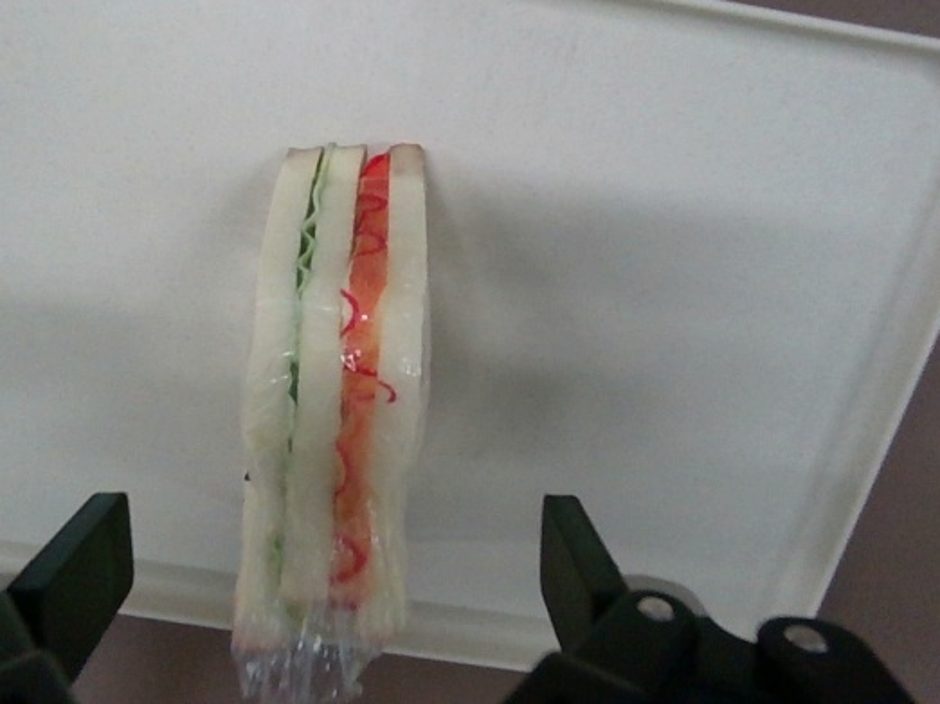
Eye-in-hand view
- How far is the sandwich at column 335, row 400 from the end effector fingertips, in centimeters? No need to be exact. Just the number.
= 3
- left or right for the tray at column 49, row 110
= left
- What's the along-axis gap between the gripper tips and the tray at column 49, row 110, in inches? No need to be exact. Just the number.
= 4
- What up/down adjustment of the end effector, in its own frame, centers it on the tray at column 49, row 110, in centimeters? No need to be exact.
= up 10
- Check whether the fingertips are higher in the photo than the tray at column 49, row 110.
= no
